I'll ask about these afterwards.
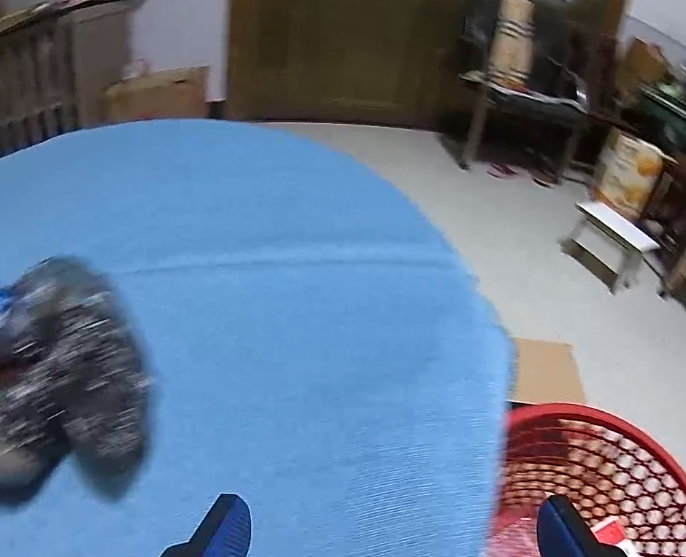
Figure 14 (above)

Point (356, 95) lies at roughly 2479 mm from the camera.
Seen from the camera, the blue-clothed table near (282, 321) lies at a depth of 287 mm.
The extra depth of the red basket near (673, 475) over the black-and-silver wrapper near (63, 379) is 69 mm.
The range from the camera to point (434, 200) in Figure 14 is 1827 mm.
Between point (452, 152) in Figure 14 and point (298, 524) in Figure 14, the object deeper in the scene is point (452, 152) in Figure 14.
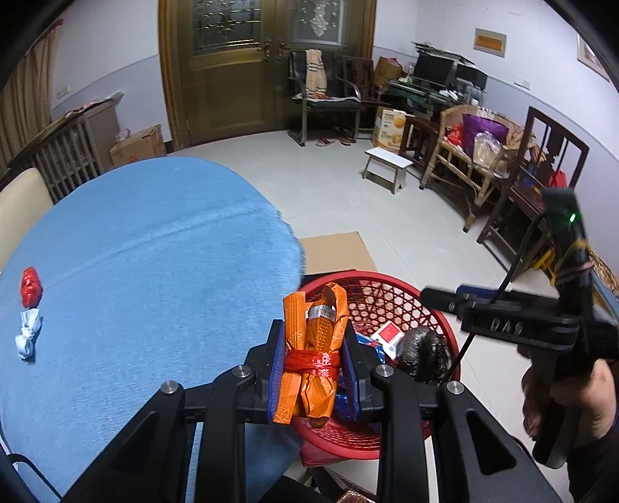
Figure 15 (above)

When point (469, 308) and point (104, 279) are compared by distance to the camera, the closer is point (469, 308).
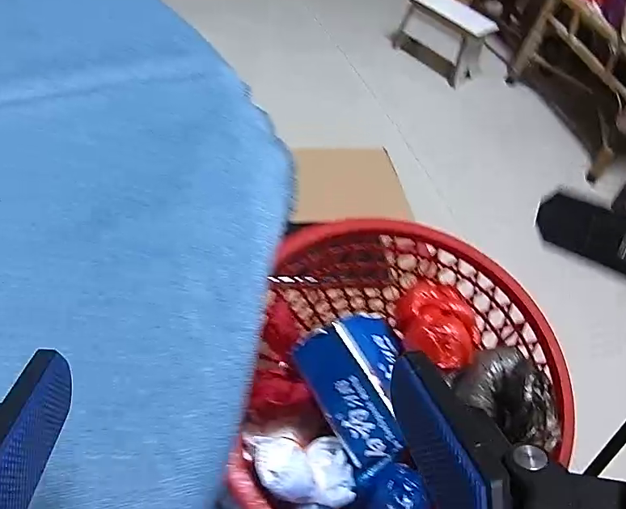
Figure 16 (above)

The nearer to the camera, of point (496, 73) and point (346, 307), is point (346, 307).
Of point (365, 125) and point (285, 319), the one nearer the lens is point (285, 319).
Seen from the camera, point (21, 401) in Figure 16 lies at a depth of 82 mm.
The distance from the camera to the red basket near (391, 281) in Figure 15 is 312 mm.
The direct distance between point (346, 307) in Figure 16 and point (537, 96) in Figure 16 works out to 1636 mm.
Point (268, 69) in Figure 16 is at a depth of 1410 mm.
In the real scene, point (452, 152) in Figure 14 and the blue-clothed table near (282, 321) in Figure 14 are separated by 2250 mm, point to point.
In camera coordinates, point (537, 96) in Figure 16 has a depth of 1663 mm.
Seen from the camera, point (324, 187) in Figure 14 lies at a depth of 449 mm.
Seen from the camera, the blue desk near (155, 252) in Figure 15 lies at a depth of 271 mm.
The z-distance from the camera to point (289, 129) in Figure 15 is 2333 mm.
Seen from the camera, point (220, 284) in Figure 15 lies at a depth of 243 mm.
